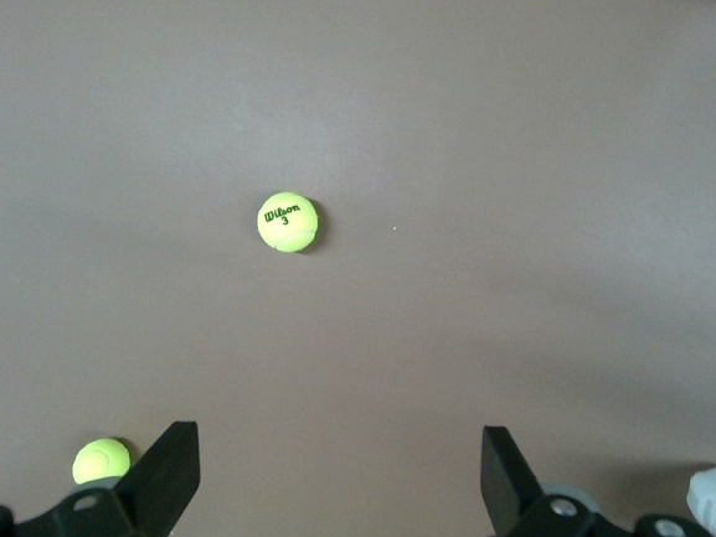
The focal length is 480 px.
Input: How far is the surface at (385,63) to the surface at (298,330) (inches)?
Output: 13.3
Input: depth of the surface at (550,60)
Measure in inches.
Output: 20.6
Input: Is it the case that the surface at (235,340) is closer to the camera than the surface at (278,199)? Yes or no?
Output: no
Input: Distance from the surface at (235,340) to the surface at (550,60) (inches)?
Output: 19.8
